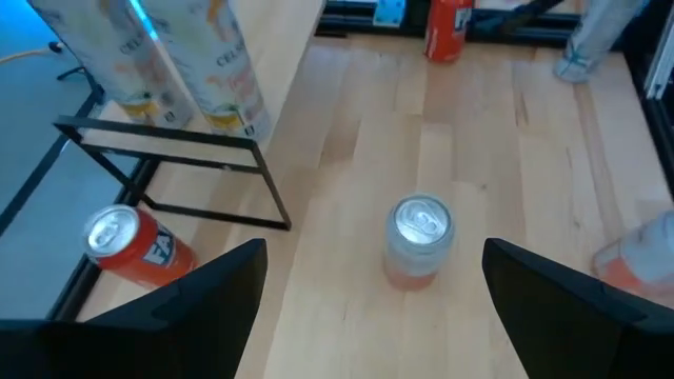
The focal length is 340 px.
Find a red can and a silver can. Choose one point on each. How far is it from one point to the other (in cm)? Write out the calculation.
Red can: pixel (450, 22), depth ≈ 51.8 cm
Silver can: pixel (419, 222), depth ≈ 31.3 cm
Offset in the image plane ≈ 30.3 cm
Depth offset = 51.8 - 31.3 = 20.5 cm
Total distance = √(offset in the image plane² + depth offset²) = √(30.3² + 20.5²) = 36.6 cm
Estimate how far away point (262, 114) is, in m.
0.31
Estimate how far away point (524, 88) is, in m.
0.55
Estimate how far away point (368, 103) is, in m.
0.55
